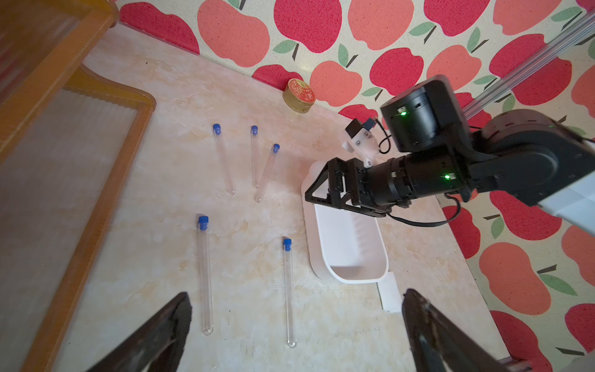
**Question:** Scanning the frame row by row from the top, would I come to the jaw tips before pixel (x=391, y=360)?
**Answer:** Yes.

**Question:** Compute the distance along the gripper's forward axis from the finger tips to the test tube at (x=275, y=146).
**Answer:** 432 millimeters.

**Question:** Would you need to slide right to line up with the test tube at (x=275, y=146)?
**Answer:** No.

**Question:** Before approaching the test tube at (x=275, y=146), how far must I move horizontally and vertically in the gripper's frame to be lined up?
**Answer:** Left 43 millimeters, down 69 millimeters.

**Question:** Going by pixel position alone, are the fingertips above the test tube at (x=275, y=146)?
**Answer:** No.

